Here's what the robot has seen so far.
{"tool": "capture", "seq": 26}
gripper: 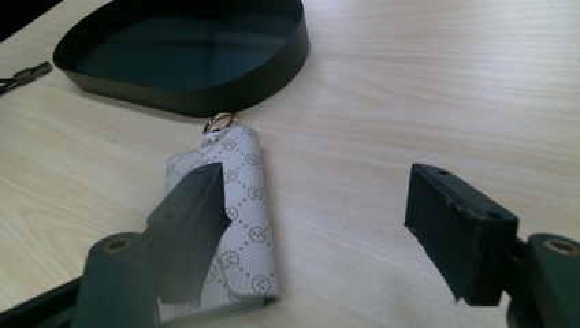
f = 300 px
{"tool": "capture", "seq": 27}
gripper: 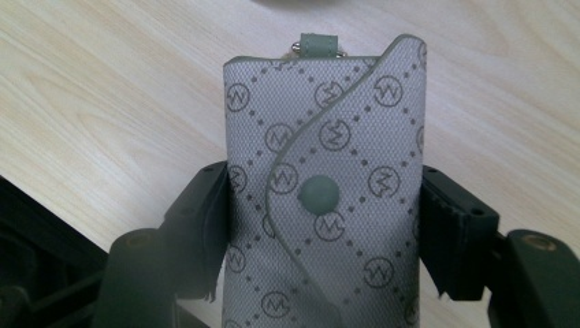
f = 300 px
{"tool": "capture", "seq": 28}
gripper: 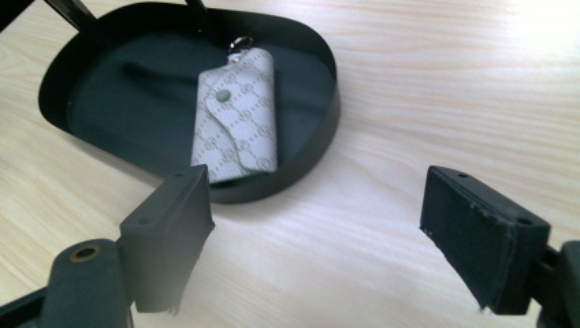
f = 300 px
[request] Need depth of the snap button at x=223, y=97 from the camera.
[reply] 21.4 cm
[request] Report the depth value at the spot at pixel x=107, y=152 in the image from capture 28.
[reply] 25.9 cm
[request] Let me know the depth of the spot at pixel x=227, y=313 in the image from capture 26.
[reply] 14.9 cm
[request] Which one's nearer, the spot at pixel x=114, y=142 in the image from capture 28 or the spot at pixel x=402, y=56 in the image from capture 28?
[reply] the spot at pixel x=402, y=56 in the image from capture 28
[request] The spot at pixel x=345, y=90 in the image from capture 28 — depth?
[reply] 22.5 cm
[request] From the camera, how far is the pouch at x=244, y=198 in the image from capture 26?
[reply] 15.7 cm
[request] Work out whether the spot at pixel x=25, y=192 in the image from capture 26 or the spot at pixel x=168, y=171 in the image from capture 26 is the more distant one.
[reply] the spot at pixel x=25, y=192 in the image from capture 26
